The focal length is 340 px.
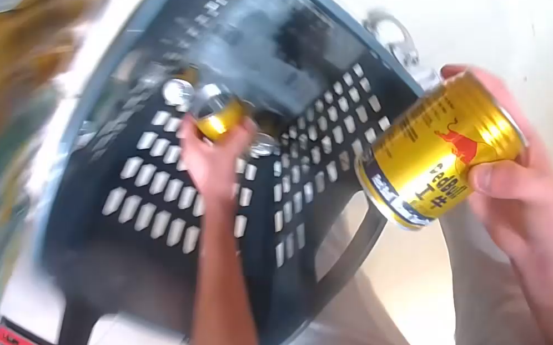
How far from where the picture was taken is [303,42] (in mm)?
757

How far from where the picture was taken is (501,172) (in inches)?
5.73

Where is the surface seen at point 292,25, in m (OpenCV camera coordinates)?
(0.021, -0.336, 0.734)

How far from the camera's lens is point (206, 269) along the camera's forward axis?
38.2 cm

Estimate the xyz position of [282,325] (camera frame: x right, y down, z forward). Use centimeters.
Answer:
(0.3, 23.0, 48.7)

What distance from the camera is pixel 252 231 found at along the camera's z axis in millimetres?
660

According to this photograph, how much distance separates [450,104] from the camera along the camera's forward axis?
0.524ft

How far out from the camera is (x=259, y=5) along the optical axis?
0.71 metres

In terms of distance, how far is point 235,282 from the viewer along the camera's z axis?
0.38 metres

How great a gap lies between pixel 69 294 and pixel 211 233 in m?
0.23

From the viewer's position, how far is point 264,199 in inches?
28.13

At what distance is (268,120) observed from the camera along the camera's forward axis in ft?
2.83

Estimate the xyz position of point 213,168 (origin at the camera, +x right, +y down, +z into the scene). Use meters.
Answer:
(-0.079, -0.007, 0.428)
